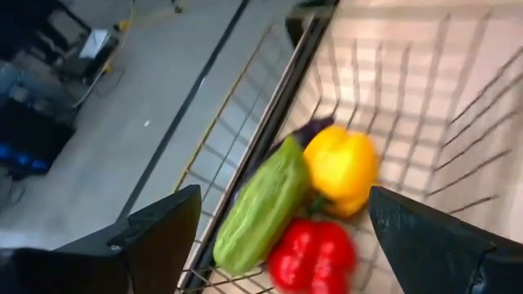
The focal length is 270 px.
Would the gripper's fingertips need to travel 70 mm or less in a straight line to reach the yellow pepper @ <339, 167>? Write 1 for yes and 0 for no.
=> 0
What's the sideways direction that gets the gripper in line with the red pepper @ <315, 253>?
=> right
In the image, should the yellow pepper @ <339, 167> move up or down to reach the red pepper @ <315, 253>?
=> down
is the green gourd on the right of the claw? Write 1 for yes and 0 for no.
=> 0
